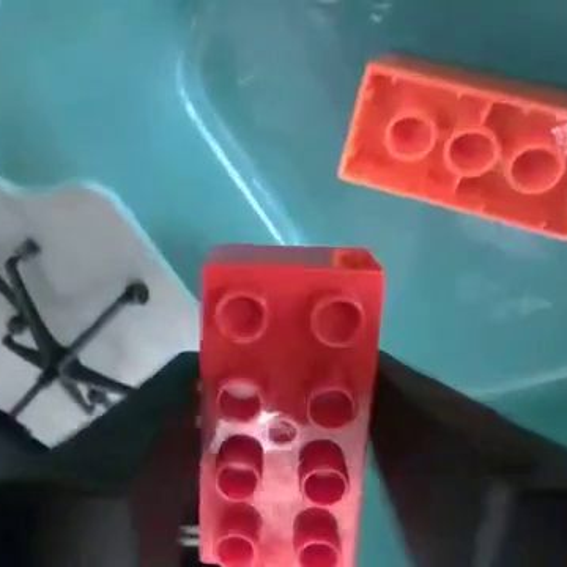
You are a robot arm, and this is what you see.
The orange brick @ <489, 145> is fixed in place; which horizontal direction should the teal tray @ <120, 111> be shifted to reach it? Right
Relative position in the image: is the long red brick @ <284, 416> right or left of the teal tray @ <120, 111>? Right
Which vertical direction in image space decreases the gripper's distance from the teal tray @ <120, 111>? Up
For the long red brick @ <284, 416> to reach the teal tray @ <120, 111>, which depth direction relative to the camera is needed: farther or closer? Farther
